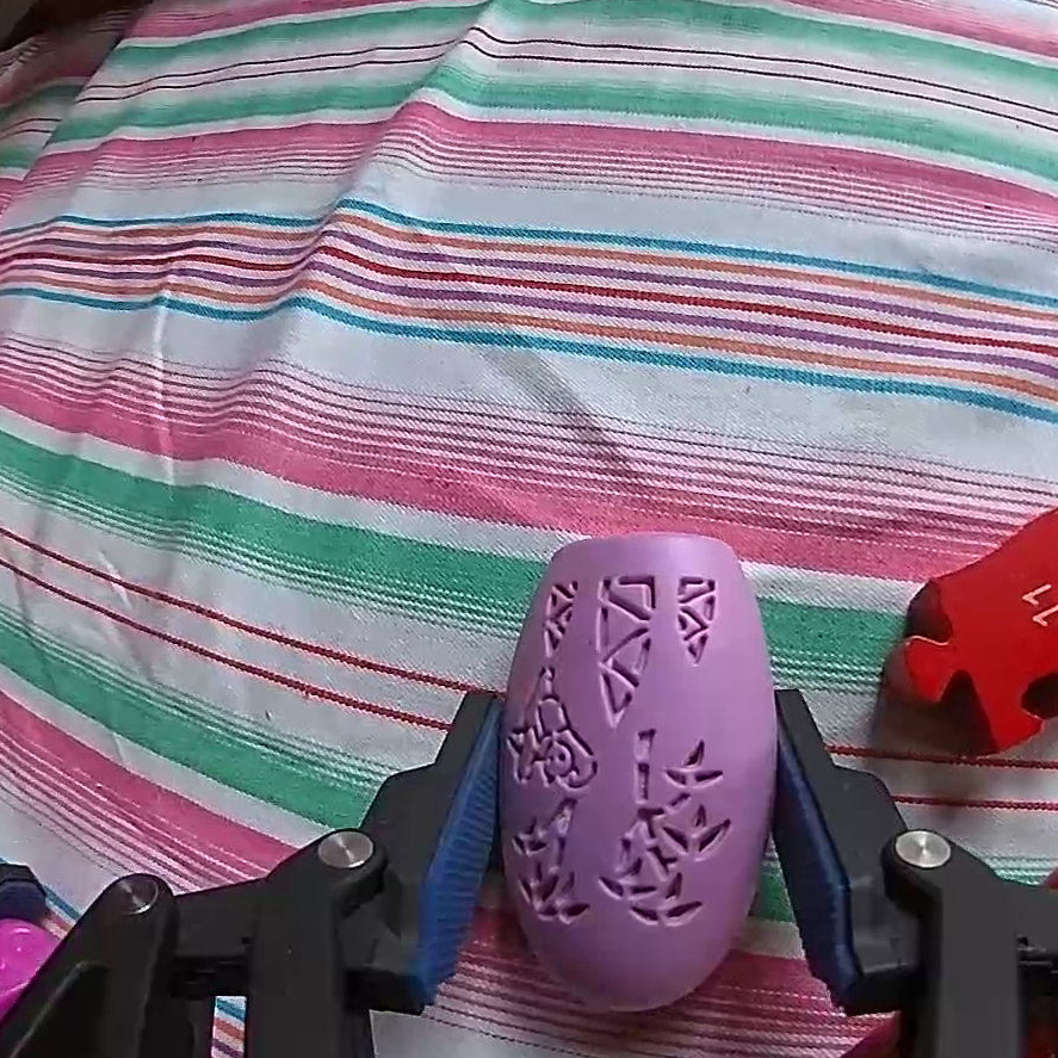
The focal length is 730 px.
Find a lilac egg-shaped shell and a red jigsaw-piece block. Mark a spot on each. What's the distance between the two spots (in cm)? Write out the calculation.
Lilac egg-shaped shell: pixel (642, 780), depth ≈ 9.3 cm
Red jigsaw-piece block: pixel (1024, 637), depth ≈ 10.6 cm
Gap across the image ≈ 6.4 cm
Depth gap = 10.6 - 9.3 = 1.3 cm
Total distance = sqrt(gap across the image^2 + depth gap^2) = sqrt(6.4^2 + 1.3^2) = 6.5 cm
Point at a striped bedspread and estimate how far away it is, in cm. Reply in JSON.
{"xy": [767, 220], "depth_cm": 15.7}
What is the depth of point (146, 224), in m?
0.176
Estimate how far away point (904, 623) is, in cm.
12.4
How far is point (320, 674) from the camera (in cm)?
12.7
